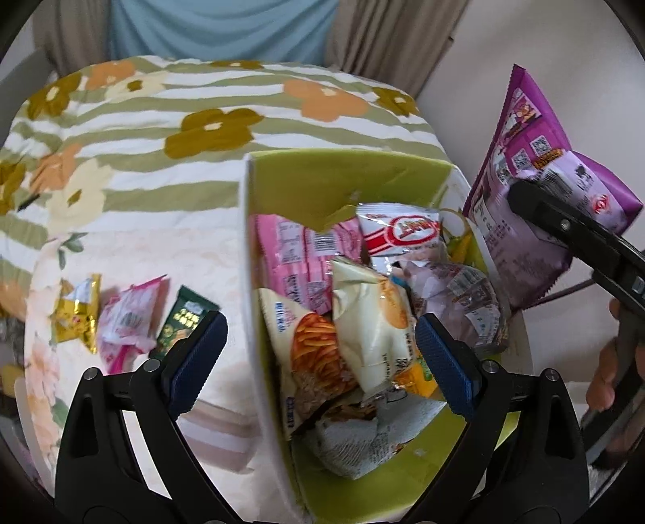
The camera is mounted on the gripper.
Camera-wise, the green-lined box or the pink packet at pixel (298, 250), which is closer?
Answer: the pink packet
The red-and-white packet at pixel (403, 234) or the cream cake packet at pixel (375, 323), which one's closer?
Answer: the cream cake packet
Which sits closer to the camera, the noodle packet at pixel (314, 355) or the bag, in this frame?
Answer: the bag
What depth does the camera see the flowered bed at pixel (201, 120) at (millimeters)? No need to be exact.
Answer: approx. 591 mm
